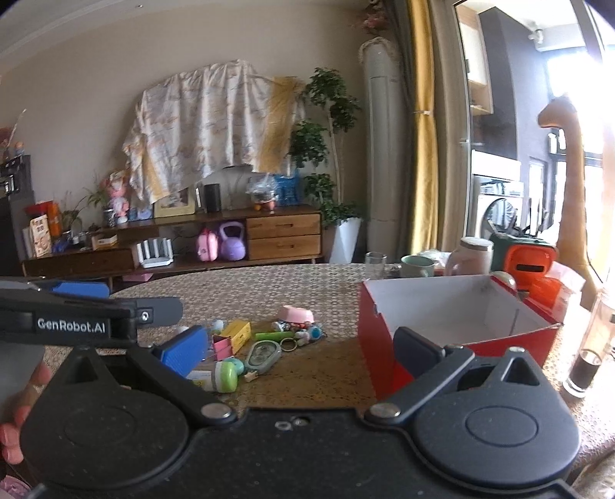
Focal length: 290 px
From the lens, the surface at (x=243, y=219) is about 72.8 inches away.
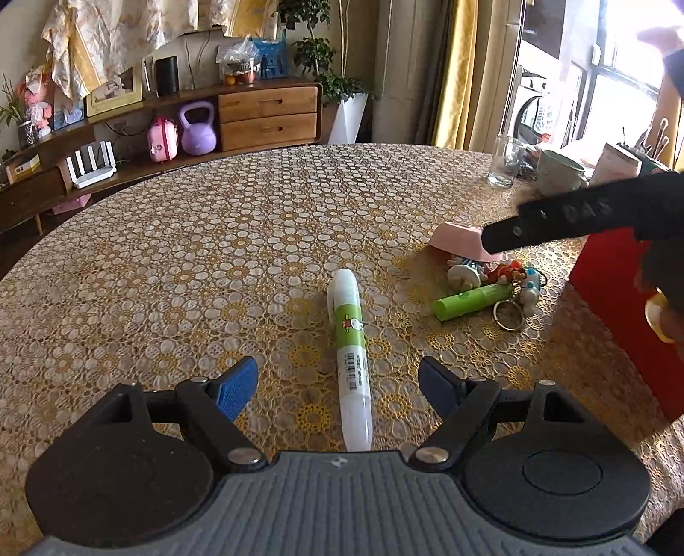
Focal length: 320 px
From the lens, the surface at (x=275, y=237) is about 12.0 inches away.
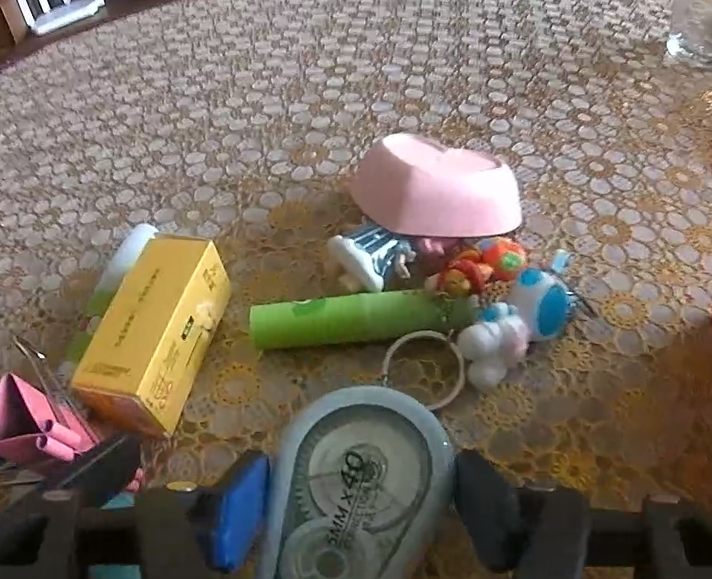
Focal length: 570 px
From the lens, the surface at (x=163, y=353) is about 7.3 inches away.
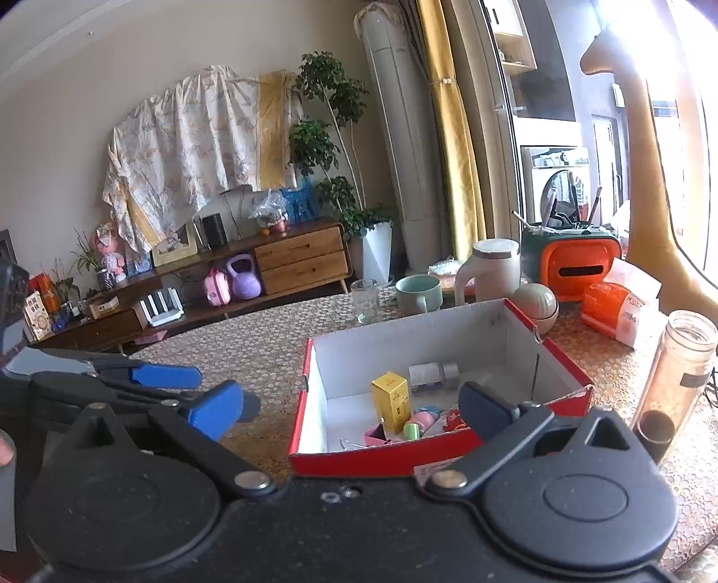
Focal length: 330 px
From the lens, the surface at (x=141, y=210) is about 66.7 inches away.
